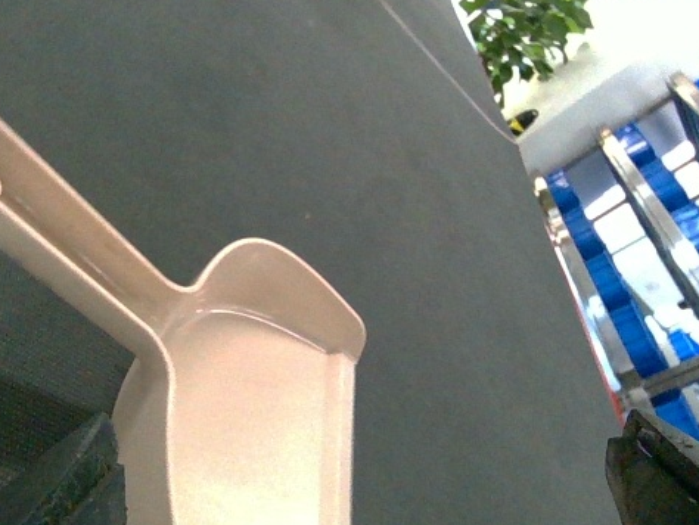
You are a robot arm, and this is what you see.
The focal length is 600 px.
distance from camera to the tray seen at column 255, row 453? ~31.2 centimeters.
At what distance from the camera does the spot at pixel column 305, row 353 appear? ~39.0 centimeters.
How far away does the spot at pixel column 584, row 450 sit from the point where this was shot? ~71.4 centimeters.
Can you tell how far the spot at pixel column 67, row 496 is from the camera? ~7.9 centimeters.
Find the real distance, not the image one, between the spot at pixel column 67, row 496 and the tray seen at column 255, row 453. ~24.3 centimeters.
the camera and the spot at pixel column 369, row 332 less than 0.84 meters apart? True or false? True.
